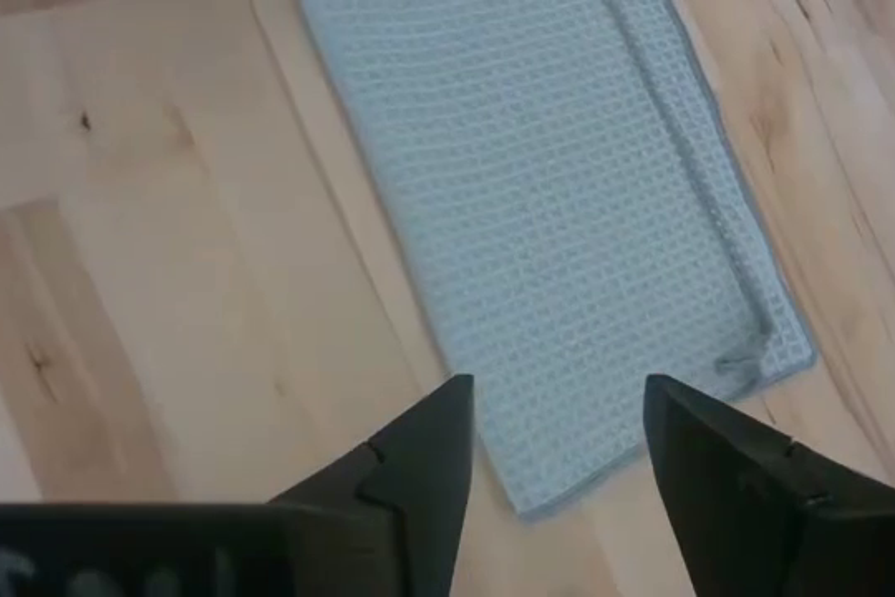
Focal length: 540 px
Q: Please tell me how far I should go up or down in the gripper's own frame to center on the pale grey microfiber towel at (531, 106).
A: up 5.2 centimeters
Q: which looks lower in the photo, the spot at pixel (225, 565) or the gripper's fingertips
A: the spot at pixel (225, 565)
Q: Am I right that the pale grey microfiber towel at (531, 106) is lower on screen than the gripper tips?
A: no
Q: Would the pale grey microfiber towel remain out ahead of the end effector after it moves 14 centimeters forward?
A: yes
